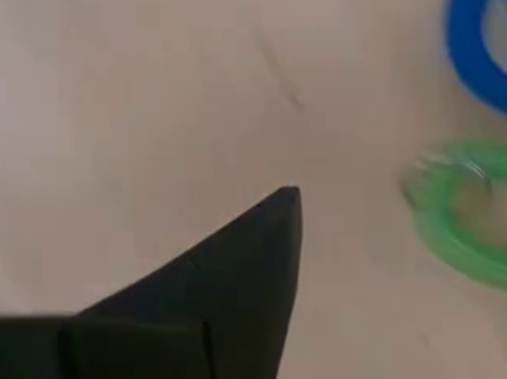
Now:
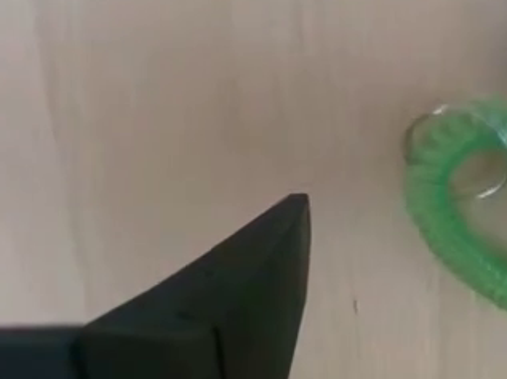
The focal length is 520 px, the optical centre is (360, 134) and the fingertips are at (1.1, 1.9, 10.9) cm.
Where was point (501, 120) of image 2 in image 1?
[467, 156]
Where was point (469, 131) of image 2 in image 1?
[445, 173]
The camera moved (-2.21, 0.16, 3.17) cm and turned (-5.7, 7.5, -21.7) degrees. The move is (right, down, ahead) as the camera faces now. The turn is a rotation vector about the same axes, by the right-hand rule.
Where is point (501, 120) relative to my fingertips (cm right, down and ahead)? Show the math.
In image 1: (467, 156)
Lens distortion: small
Corrected for the turn = (467, 156) rotated by (5.7, -7.5, 21.7) degrees = (393, 130)
Parallax in x = 393 - 501 = -108 px
Pixels from centre = 393 - 360 = 33 px
Depth = (focal length * move right - pixels from centre * move ahead) / parallax = (520 * (-2.21) - 33 * 3.17) / (-108) = (-1149.2 - 104.61) / (-108) = -1253.81 / (-108) = 11.6 cm
Right of the camera = (x - centre x) * depth / focal length = (501 - 360) * 11.6 / 520 = 3.1 cm
Down from the camera = (y - centre y) * depth / focal length = (120 - 134) * 11.6 / 520 = -0.3 cm
Offset = (right, down, depth) - fingertips = (3.1, -0.3, 11.6) - (1.1, 1.9, 10.9) = (2.0, -2.2, 0.7) cm
Between the fingers? no
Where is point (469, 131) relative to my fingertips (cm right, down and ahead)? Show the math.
In image 1: (445, 173)
Lens distortion: small
Corrected for the turn = (445, 173) rotated by (5.7, -7.5, 21.7) degrees = (367, 138)
Parallax in x = 367 - 469 = -102 px
Pixels from centre = 367 - 360 = 7 px
Depth = (focal length * move right - pixels from centre * move ahead) / parallax = (520 * (-2.21) - 7 * 3.17) / (-102) = (-1149.2 - 22.19) / (-102) = -1171.39 / (-102) = 11.5 cm
Right of the camera = (x - centre x) * depth / focal length = (469 - 360) * 11.5 / 520 = 2.4 cm
Down from the camera = (y - centre y) * depth / focal length = (131 - 134) * 11.5 / 520 = -0.1 cm
Offset = (right, down, depth) - fingertips = (2.4, -0.1, 11.5) - (1.1, 1.9, 10.9) = (1.3, -2.0, 0.6) cm
Between the fingers? maybe
